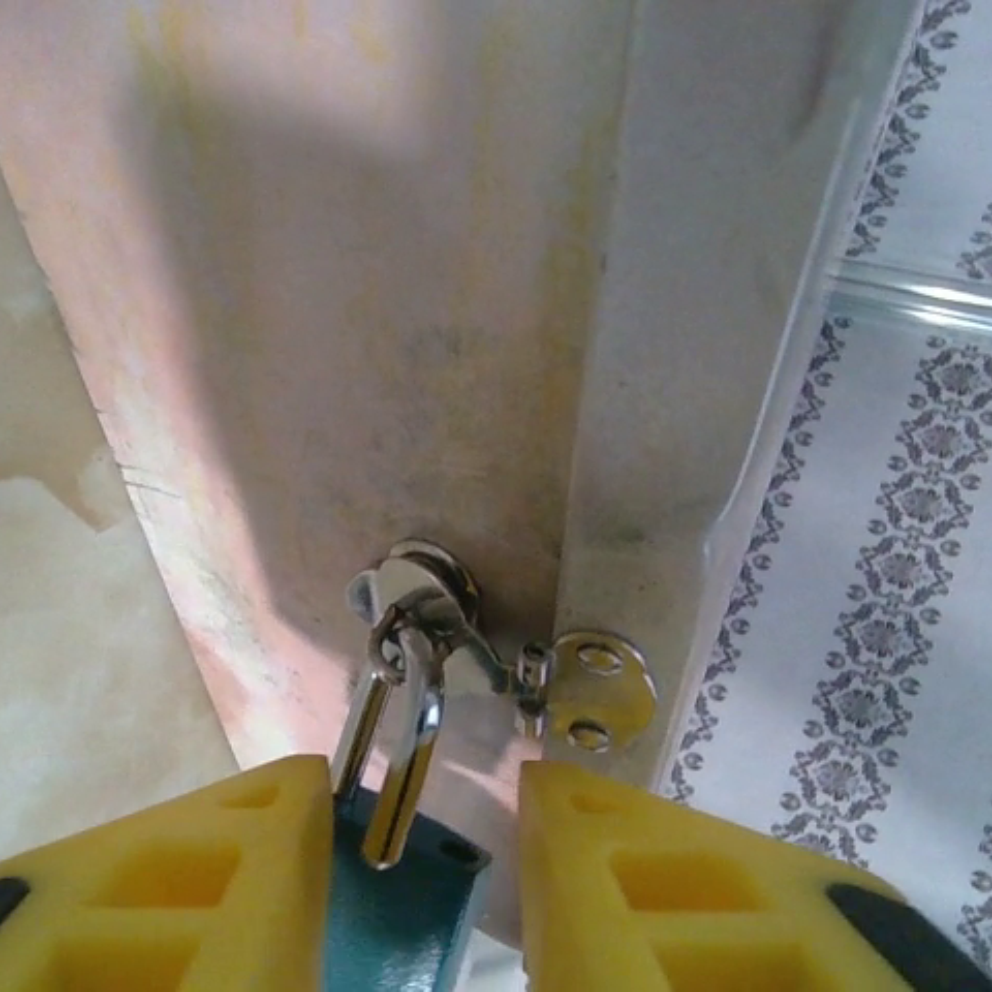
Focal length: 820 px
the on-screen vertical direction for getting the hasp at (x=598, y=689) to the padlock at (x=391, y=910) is down
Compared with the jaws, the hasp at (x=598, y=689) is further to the right in the image.
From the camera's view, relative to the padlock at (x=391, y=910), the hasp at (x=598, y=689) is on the right.
